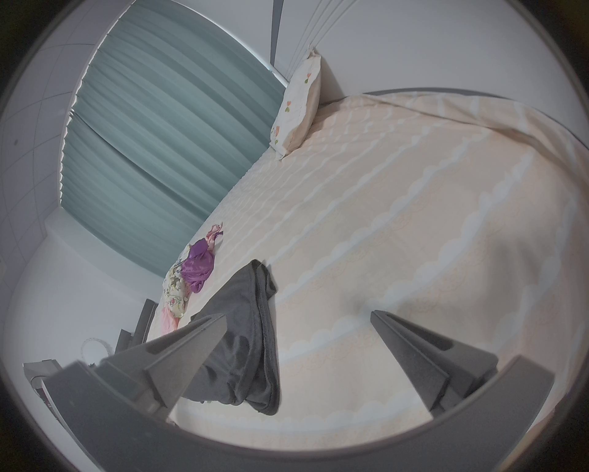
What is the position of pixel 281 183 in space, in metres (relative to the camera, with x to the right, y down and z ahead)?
(-0.038, -0.150, 0.445)

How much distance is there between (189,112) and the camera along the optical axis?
103.8 centimetres

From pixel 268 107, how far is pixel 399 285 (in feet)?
5.307

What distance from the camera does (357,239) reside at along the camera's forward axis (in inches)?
6.91

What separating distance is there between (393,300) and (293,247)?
16.5 centimetres

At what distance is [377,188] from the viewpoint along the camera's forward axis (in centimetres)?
19.4

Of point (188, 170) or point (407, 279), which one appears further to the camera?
point (188, 170)

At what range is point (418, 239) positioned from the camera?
0.125 metres

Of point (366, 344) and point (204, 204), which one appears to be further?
point (204, 204)

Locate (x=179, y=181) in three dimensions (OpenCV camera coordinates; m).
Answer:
(-1.212, -0.582, 1.414)

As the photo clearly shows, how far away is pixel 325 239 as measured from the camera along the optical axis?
213 millimetres

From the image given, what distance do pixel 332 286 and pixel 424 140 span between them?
0.247m

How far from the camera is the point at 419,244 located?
122mm

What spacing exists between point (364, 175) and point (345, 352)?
0.232 metres

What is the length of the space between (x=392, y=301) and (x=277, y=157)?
639 mm

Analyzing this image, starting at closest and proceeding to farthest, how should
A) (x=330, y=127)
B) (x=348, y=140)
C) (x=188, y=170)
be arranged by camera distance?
(x=348, y=140), (x=330, y=127), (x=188, y=170)

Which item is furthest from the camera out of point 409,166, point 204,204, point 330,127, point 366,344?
point 204,204

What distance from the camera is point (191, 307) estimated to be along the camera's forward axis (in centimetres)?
45.0

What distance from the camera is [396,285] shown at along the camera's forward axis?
0.394 ft

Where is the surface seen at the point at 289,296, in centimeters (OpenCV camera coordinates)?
(-0.6, 7.9, 20.2)

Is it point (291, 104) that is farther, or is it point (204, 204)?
point (204, 204)

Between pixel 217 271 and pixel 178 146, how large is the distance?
1.520 meters

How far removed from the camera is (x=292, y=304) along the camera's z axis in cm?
19.0
